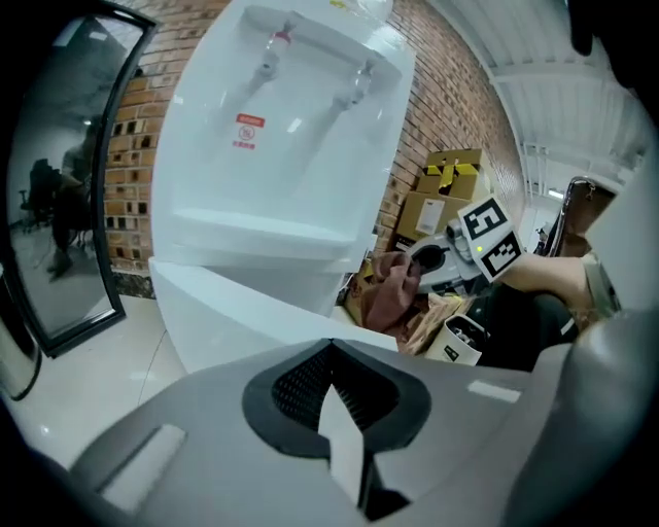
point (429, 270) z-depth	21 cm
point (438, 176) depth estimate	56 cm
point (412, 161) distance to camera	65 cm
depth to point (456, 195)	49 cm
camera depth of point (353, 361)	8 cm
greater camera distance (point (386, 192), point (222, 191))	Point (386, 192)
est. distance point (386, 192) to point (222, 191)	70 cm
